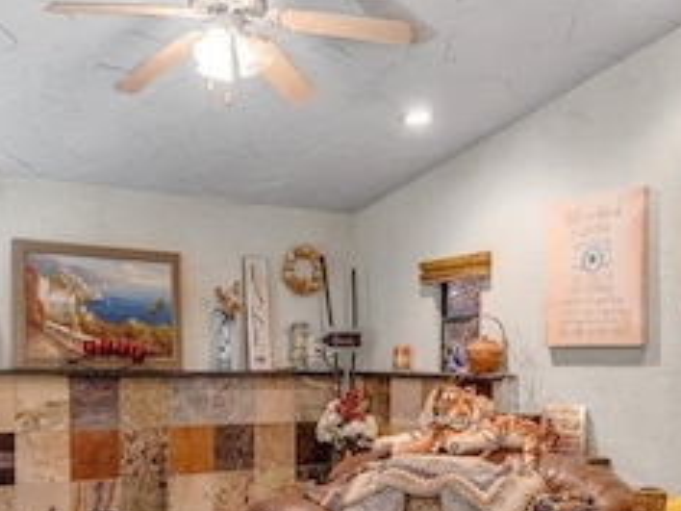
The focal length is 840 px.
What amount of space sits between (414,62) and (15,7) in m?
1.86

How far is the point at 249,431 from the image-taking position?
5.47 meters

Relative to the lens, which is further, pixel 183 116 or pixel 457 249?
pixel 457 249

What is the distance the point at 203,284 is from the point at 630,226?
2.73 m

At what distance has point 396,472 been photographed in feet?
13.7

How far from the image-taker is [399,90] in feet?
15.1

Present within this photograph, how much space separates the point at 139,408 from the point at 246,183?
1.63 meters

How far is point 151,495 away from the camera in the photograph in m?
5.06

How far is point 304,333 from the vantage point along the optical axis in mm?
6020

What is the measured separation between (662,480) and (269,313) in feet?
9.36

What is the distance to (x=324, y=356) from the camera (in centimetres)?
609

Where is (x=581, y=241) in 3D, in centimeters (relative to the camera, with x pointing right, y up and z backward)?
(128, 5, -465)

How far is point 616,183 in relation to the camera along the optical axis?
4.56 m

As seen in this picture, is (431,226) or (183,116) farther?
(431,226)

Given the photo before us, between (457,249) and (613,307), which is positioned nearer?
(613,307)

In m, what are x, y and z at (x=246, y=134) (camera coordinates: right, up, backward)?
(-0.55, 0.66, -4.94)

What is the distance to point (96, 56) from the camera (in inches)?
154

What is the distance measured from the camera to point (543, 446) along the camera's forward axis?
432 cm

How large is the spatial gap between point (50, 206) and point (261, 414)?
74.3 inches

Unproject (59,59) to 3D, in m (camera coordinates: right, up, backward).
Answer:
(-1.28, 0.86, -3.89)

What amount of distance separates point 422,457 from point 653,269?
58.7 inches
